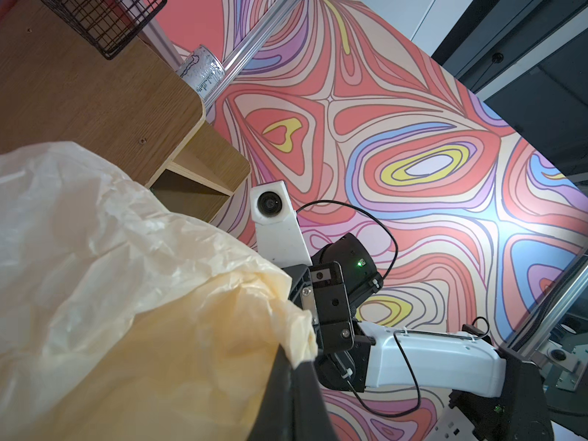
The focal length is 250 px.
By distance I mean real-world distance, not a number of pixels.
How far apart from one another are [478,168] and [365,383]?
628 millimetres

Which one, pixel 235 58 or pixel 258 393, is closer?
pixel 258 393

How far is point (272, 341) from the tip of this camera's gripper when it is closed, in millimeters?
13

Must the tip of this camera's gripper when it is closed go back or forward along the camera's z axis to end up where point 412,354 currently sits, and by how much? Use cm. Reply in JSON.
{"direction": "forward", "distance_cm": 20.8}

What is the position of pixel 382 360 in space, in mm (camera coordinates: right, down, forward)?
(103, 153, 290)

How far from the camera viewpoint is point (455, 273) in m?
0.658

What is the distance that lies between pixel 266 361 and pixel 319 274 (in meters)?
0.139

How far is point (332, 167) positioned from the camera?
669 mm

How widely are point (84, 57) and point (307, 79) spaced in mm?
520

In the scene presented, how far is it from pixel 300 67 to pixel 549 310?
87.2 cm

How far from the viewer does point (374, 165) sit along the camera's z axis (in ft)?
2.185

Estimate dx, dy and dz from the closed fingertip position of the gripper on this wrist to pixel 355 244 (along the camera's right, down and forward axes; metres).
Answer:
(0.073, -0.023, 0.194)

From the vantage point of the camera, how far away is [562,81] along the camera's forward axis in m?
2.260

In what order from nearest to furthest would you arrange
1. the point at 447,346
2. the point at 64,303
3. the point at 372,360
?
the point at 64,303 < the point at 372,360 < the point at 447,346

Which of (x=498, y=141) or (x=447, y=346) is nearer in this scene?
(x=447, y=346)

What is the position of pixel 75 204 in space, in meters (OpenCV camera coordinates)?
(-0.079, -0.006, 0.088)

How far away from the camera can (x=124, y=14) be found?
25.7cm

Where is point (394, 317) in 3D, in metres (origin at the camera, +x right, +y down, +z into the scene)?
(0.267, 0.240, 0.657)

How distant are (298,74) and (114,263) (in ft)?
2.387

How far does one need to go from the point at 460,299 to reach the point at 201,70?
768mm

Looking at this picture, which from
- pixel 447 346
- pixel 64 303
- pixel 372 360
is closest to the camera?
pixel 64 303

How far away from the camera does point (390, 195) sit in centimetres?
66.3

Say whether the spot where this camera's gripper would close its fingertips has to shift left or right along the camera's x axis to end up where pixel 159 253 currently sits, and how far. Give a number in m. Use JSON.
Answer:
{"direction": "left", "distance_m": 0.046}

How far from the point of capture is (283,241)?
0.223 m

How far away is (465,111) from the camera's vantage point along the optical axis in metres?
0.659

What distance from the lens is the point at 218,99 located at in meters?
0.691

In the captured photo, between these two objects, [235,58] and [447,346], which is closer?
[447,346]
